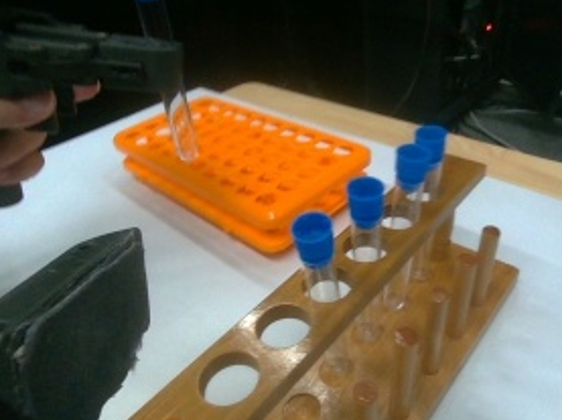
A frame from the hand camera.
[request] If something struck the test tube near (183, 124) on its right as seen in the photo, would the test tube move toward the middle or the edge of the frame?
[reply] The edge.
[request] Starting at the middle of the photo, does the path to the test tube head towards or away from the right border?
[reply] Away from.
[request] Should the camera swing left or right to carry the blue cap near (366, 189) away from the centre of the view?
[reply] Left.
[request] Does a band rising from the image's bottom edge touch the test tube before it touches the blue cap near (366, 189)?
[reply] No.
